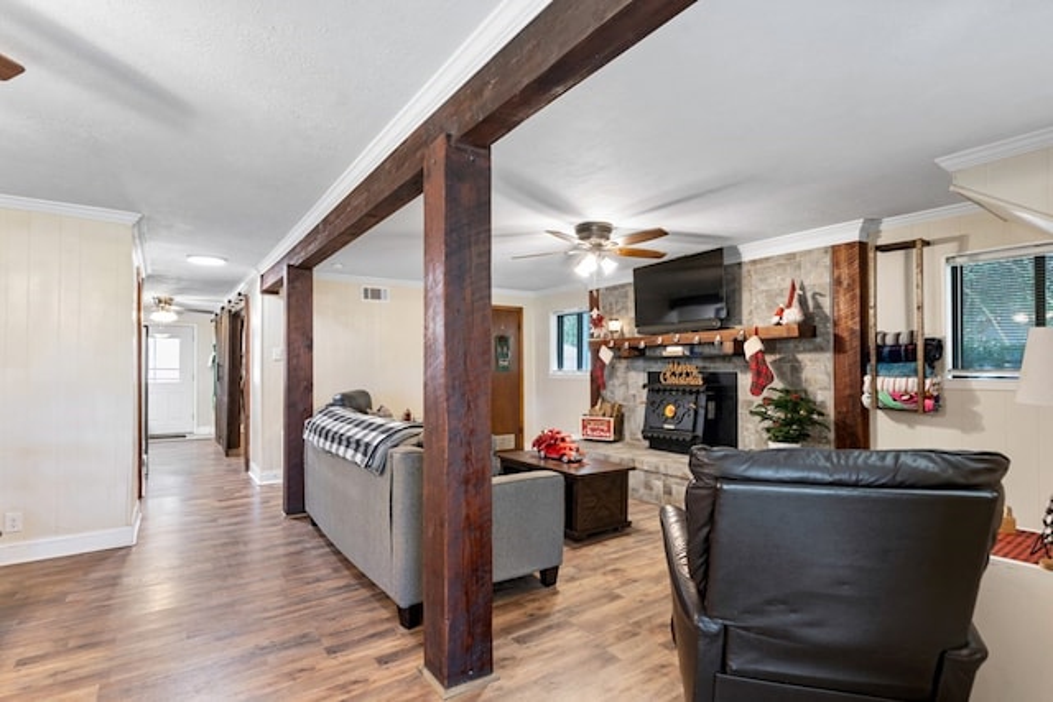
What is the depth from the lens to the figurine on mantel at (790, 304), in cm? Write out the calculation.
Opposite edges: (791, 278), (791, 324)
Real span across the line of sight ≈ 36.1 cm
Span in pixels = 324 − 278 = 46 px
Focal length ≈ 540 px
Distance from the camera = focal length × real span / span in pixels = 540 × 36.1 / 46 = 423.8 cm
